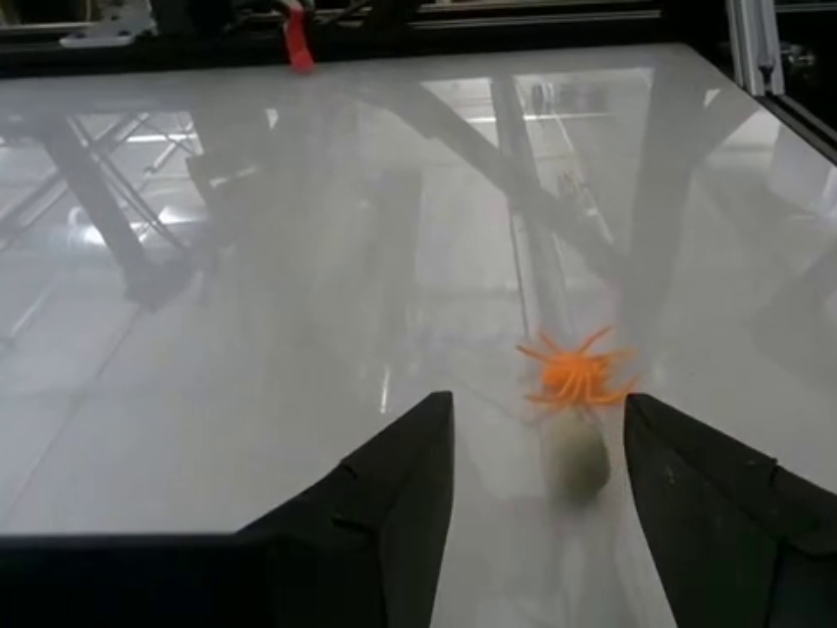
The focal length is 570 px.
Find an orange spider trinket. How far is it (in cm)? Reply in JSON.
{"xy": [576, 370], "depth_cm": 16.2}
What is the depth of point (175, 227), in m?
0.231
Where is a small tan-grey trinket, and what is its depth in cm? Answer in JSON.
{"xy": [576, 457], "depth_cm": 14.0}
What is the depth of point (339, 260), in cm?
20.9
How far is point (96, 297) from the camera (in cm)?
19.6
